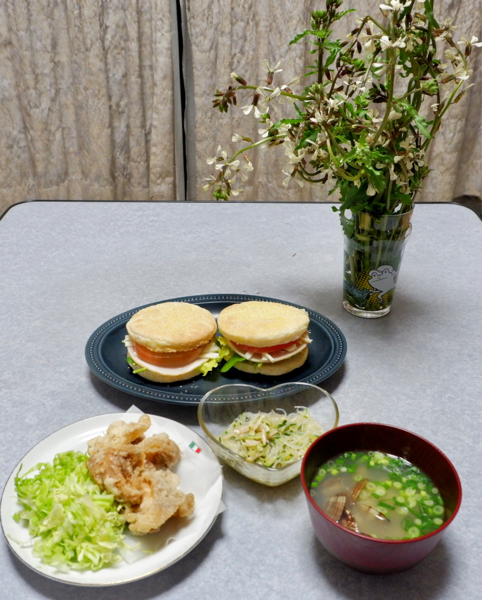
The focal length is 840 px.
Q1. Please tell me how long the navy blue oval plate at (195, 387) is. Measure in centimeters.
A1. 27 cm.

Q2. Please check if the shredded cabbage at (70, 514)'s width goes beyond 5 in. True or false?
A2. False.

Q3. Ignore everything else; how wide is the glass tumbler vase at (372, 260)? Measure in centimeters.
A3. Roughly 6 cm.

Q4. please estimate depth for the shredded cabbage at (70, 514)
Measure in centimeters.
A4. 65 cm.

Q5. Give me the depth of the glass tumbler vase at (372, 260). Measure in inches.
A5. Maybe 37 in.

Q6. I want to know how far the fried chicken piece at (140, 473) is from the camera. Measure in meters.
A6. 0.69 m or so.

